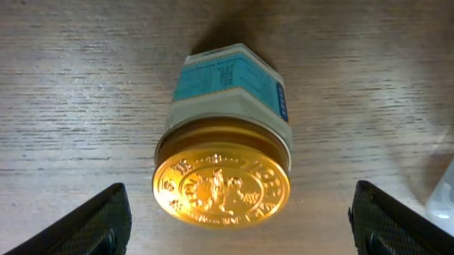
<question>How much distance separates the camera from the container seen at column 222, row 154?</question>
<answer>3.1 inches</answer>
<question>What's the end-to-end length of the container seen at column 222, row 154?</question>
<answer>2.4 inches</answer>
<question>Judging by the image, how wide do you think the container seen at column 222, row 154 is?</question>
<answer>1.4 inches</answer>
